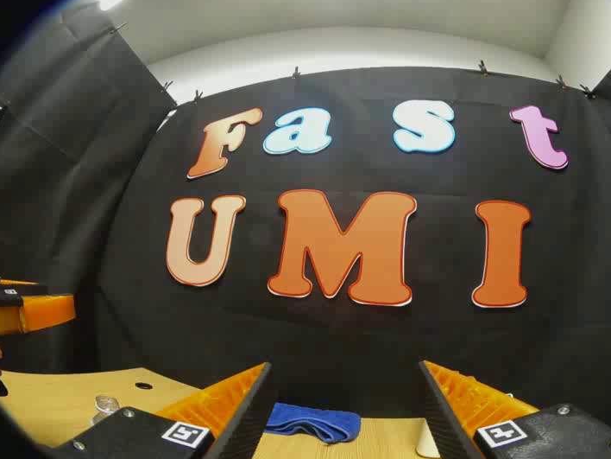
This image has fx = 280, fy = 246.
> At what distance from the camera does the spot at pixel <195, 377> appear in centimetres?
Somewhere near 65.4 cm.
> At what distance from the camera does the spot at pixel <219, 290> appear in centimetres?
Somewhere near 70.6 cm.
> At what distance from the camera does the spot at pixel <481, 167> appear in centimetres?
Somewhere near 61.6 cm.
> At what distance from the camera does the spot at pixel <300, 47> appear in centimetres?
Somewhere near 125.4 cm.
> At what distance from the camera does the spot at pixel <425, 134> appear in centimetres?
Somewhere near 72.7 cm.
